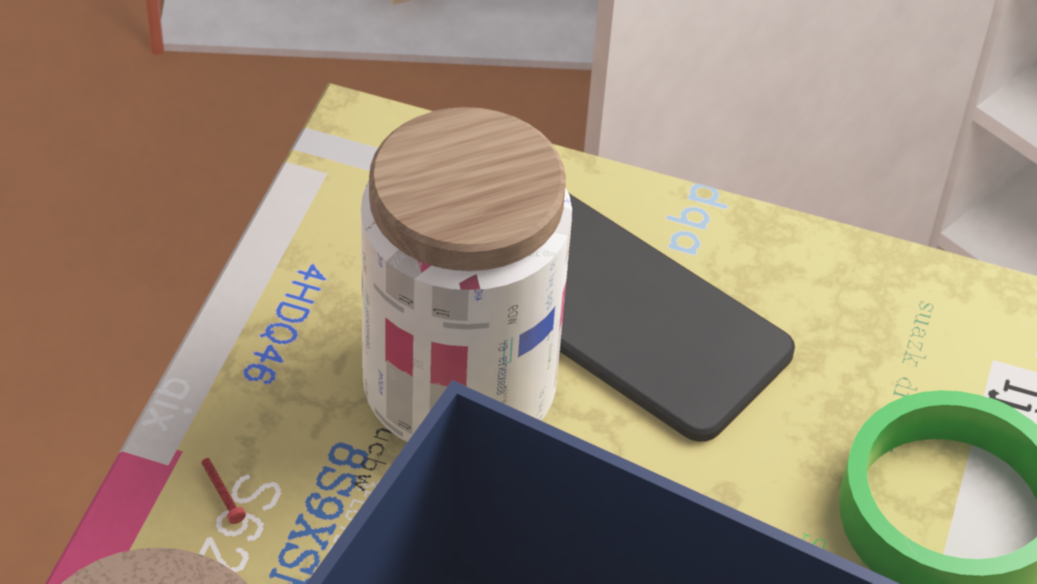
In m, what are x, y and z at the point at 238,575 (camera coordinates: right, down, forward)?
(-0.110, 0.111, 0.885)

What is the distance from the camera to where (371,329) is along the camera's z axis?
0.90 m

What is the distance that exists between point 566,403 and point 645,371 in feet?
0.12

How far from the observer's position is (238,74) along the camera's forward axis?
2343 mm

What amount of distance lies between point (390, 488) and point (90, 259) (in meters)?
1.45

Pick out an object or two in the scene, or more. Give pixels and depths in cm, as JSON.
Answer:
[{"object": "phone", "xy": [663, 330], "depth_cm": 97.0}]

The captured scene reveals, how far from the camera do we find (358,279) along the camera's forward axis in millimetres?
992

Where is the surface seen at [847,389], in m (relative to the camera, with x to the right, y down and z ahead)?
(0.141, 0.042, 0.964)

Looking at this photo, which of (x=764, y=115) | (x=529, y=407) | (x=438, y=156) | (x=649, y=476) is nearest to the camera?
(x=649, y=476)

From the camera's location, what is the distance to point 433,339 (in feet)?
2.85

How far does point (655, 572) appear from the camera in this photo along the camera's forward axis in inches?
32.20

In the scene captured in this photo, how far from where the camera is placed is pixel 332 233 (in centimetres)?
100.9

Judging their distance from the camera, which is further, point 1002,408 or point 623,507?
point 1002,408

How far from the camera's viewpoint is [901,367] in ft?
3.19

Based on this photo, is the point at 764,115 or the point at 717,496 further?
the point at 764,115

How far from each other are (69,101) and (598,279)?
1.42 m

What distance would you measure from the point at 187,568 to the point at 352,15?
156.0 cm

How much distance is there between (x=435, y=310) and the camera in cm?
85.7
